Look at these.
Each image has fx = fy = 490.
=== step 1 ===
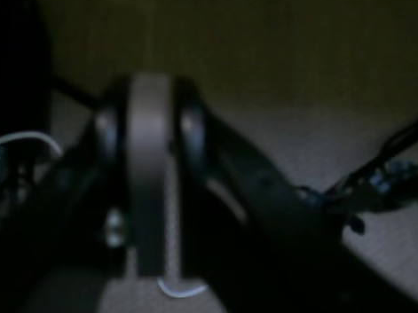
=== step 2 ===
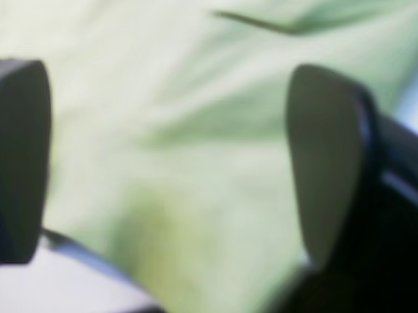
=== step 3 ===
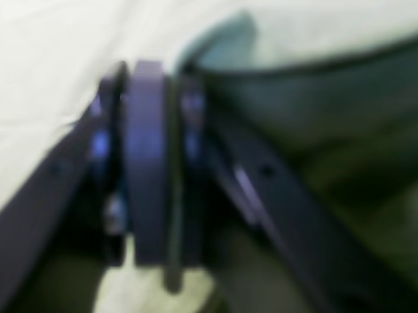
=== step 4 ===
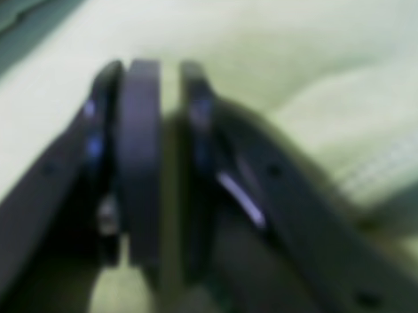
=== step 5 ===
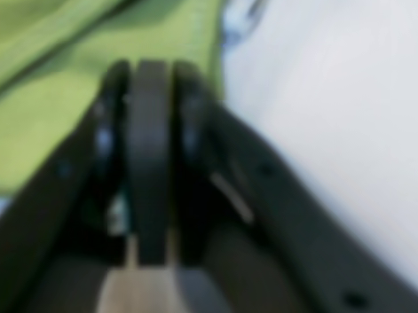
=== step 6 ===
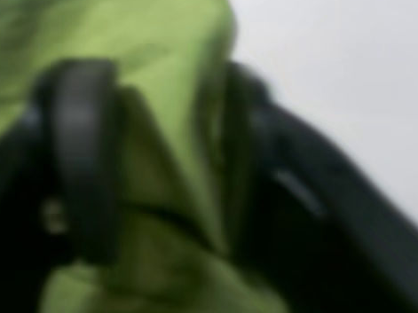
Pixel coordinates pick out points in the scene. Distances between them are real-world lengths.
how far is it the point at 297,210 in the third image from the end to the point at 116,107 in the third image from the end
Approximately 4.3 centimeters.

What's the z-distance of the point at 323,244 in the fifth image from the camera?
Approximately 6.8 centimeters.

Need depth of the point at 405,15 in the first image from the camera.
The depth is 70.8 centimeters.

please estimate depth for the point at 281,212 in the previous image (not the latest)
The depth is 7.3 centimeters.

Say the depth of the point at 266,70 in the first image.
I'd estimate 67.0 centimeters.

